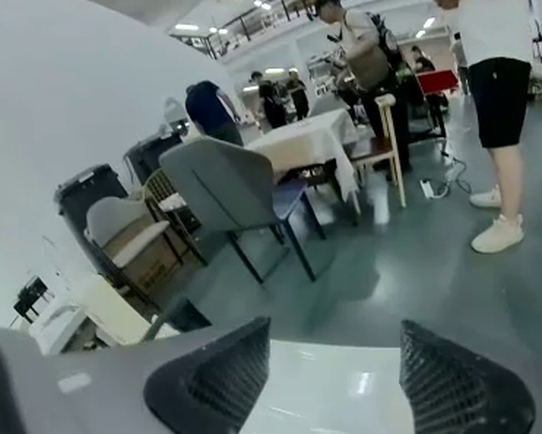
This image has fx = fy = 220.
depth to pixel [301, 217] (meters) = 1.7
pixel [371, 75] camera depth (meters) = 1.3
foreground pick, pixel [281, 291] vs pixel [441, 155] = pixel [281, 291]
